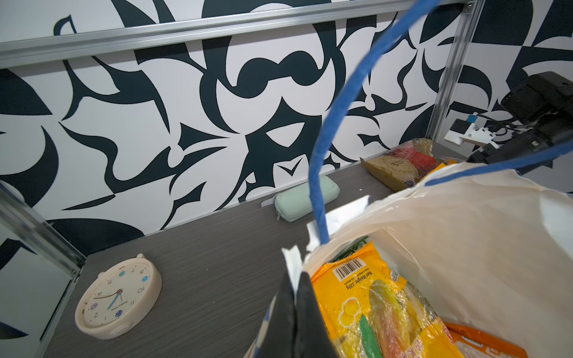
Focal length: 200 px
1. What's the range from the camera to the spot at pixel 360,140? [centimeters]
69.7 centimetres
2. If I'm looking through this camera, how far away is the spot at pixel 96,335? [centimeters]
33.3 centimetres
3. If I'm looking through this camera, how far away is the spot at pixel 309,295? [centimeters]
7.6 centimetres
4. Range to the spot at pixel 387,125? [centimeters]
71.3 centimetres
